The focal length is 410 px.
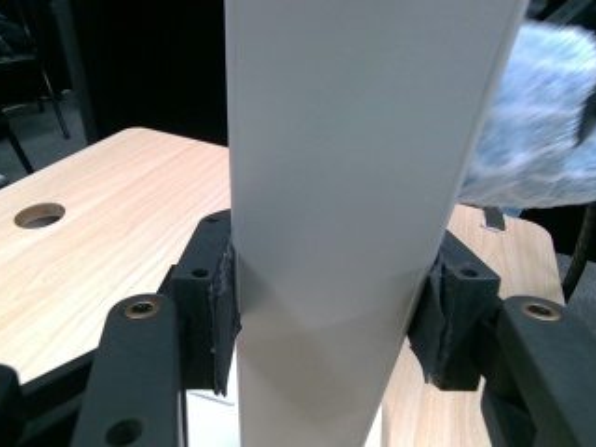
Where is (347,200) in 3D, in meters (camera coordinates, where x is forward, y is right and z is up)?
(0.074, 0.009, 0.004)

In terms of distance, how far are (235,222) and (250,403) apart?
6.9cm

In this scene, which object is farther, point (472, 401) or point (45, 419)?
point (472, 401)

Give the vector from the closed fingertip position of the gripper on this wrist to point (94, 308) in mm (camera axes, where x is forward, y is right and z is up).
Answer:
(211, -173, -62)

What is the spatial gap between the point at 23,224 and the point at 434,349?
46.1 cm

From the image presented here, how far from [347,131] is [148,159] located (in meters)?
0.52

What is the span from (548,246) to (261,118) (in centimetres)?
46.8

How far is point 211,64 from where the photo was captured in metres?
1.13

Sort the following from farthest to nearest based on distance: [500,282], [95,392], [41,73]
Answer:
1. [41,73]
2. [500,282]
3. [95,392]

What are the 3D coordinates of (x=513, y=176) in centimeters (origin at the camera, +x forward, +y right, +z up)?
(16.5, 8.6, 1.9)

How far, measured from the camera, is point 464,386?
0.08m

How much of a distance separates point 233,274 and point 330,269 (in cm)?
2.1

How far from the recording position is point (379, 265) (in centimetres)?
8.2

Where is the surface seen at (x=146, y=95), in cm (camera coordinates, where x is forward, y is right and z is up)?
(130.9, -50.1, 42.0)

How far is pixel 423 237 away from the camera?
7.8cm

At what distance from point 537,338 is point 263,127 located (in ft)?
0.18

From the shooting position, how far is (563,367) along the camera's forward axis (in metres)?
0.06

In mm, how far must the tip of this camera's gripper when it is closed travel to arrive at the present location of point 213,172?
433

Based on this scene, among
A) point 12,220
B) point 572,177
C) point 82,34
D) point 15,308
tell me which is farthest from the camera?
point 82,34

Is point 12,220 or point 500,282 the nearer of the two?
point 500,282

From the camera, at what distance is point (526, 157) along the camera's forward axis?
16.1 cm

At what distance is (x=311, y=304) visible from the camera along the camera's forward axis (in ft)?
0.29

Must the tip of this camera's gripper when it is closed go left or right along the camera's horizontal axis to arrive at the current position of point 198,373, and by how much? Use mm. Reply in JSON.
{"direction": "left", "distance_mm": 25}

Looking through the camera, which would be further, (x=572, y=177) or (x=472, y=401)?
(x=472, y=401)

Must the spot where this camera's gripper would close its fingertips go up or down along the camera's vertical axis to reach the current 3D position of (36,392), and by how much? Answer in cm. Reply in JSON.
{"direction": "down", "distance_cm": 1.8}

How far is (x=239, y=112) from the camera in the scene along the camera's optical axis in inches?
2.63

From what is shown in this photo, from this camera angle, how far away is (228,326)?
8.5 centimetres
